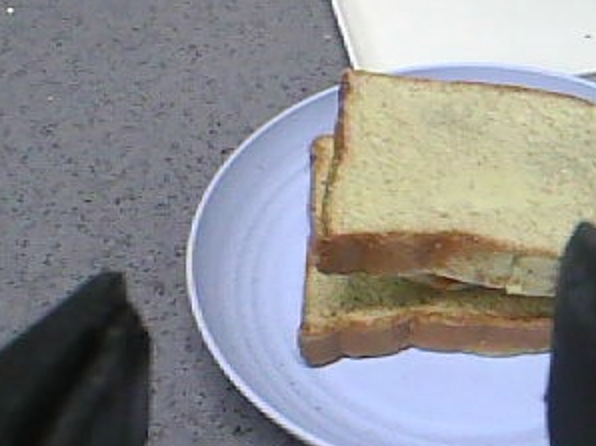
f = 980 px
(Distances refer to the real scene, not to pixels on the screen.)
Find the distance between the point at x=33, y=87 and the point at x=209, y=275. 21.2 centimeters
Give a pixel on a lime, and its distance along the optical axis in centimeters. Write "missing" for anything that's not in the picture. missing
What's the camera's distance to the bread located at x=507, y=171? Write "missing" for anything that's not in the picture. 37.1 centimeters
